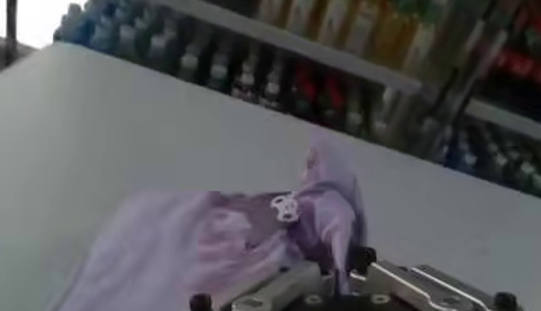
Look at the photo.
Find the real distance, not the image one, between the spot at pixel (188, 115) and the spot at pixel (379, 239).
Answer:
My estimate is 24.7 centimeters.
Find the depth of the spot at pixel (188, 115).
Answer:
About 52.3 centimeters from the camera.
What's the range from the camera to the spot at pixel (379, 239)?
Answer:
The depth is 45.2 centimeters.
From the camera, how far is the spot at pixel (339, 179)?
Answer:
I'd say 26.9 centimeters.
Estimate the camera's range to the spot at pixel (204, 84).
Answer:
116.6 centimeters.
